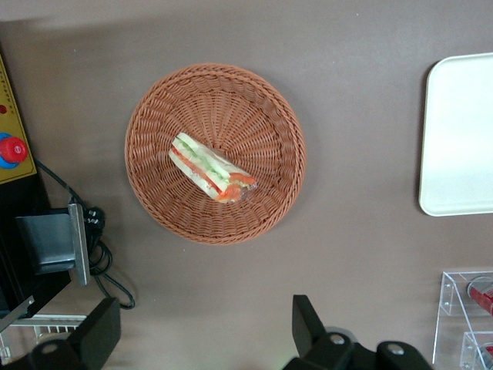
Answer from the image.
Not the length, the width: how wide is the basket at (262, 116)?
[1] 526 mm
[2] 290 mm
[3] 955 mm
[4] 1736 mm
Answer: [2] 290 mm
Measure the sandwich at (212, 169) to the basket at (262, 116), straight line.
[1] 11 mm
[2] 120 mm
[3] 55 mm
[4] 25 mm
Answer: [2] 120 mm
Please tell me the depth of the basket at (262, 116) as seen from the camera.
[1] 1048 mm
[2] 227 mm
[3] 488 mm
[4] 106 mm
Answer: [3] 488 mm
